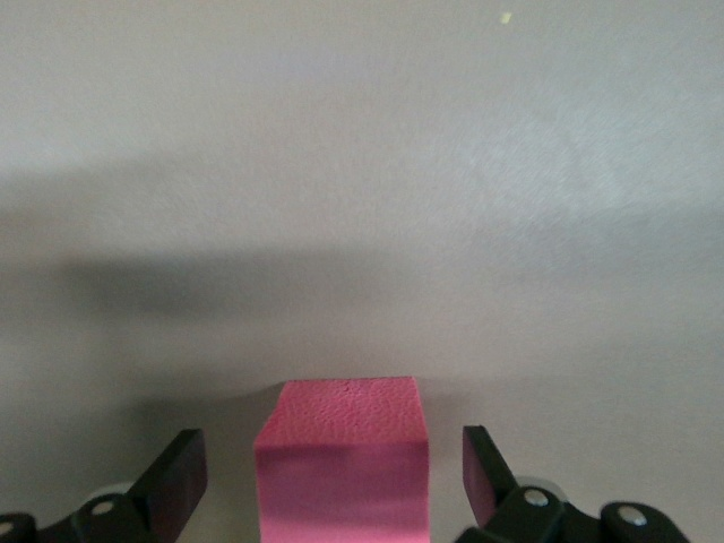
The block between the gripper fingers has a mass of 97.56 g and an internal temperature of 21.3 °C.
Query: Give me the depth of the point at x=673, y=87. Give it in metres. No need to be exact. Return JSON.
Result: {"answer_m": 0.18}
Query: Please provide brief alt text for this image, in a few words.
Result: Pink block between black gripper fingers
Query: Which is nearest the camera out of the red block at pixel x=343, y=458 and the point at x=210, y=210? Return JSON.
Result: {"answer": "red block at pixel x=343, y=458"}
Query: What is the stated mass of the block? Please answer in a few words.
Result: 97.56 g
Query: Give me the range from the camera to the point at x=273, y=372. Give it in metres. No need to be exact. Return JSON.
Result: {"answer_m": 0.20}
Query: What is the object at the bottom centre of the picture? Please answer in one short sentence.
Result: It is a pink block with a textured top.
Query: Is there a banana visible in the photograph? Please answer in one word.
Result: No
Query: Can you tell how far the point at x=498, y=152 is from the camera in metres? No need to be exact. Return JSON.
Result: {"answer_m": 0.19}
